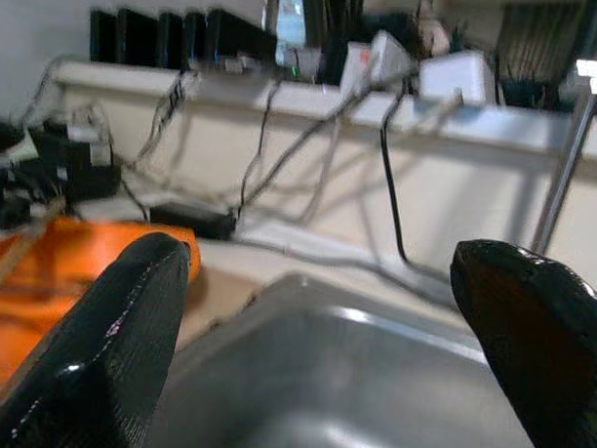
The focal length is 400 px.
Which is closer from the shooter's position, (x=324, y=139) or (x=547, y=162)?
(x=547, y=162)

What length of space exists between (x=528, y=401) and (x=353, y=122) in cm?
45.1

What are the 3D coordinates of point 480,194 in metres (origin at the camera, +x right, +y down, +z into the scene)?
(0.216, -0.035, 0.466)

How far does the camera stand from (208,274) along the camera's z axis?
1.540ft

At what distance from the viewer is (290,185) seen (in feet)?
1.922

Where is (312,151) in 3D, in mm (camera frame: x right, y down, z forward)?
(20, -104, 557)

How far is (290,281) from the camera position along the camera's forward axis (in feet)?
1.631

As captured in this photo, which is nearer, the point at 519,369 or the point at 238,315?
the point at 519,369

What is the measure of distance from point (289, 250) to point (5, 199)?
1.394 feet

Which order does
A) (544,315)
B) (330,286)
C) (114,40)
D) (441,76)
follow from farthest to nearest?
(114,40) > (330,286) > (441,76) > (544,315)

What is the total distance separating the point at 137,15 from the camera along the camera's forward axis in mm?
752

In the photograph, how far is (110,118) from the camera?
0.768 m

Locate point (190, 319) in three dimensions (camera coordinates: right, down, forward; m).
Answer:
(-0.105, 0.093, 0.378)

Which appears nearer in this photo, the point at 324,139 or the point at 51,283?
the point at 51,283

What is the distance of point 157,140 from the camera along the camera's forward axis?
70.8 cm

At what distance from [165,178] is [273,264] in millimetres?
294

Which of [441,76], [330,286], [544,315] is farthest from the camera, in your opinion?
[330,286]

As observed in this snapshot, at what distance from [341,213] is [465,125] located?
0.199 meters

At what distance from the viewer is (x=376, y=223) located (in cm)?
53.7

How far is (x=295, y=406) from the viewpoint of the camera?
1.515 ft

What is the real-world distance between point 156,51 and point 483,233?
0.665 meters

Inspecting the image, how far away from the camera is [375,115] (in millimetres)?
477

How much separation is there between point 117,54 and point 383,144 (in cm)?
62.2
